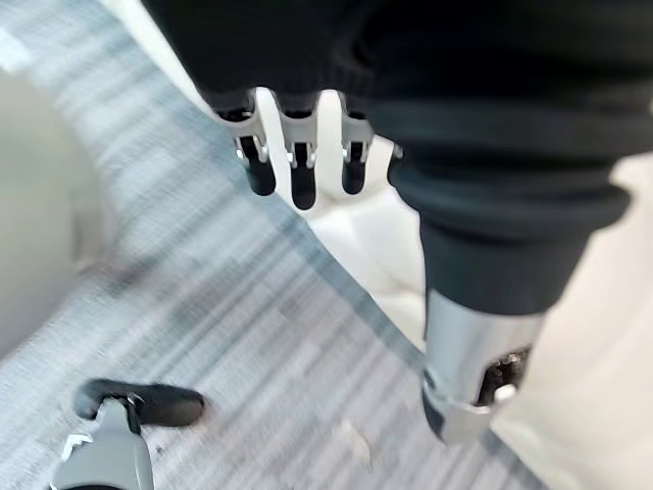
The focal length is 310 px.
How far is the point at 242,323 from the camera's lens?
59.9 cm

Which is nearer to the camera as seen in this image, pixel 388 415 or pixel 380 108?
pixel 380 108

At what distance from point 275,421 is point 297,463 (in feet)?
0.322

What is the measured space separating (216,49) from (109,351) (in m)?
0.613

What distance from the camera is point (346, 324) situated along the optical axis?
0.681m

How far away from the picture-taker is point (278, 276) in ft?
2.123

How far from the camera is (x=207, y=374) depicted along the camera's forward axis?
1.857 ft

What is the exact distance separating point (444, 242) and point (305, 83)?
0.049 metres

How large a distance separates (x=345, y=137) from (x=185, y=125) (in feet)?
1.916

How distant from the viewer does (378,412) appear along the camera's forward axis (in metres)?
0.689

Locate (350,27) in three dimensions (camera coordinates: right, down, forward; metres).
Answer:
(0.002, -0.041, 0.056)

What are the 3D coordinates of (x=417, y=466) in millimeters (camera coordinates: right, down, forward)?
(190, 498, 724)

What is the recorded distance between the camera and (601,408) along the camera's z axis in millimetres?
430

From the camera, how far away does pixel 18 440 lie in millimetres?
452

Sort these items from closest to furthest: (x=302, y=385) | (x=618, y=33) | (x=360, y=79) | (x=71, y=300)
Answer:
(x=618, y=33)
(x=360, y=79)
(x=71, y=300)
(x=302, y=385)

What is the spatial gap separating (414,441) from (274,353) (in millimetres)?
405

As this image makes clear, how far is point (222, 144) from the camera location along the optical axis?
638 mm

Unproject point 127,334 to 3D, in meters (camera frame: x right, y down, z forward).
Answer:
(-0.359, 0.139, 0.528)

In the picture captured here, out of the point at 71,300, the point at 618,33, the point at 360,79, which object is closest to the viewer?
the point at 618,33

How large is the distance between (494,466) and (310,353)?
2.107 feet

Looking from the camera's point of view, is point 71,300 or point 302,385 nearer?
point 71,300

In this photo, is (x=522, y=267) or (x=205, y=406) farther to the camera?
(x=205, y=406)

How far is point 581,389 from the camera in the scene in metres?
0.419
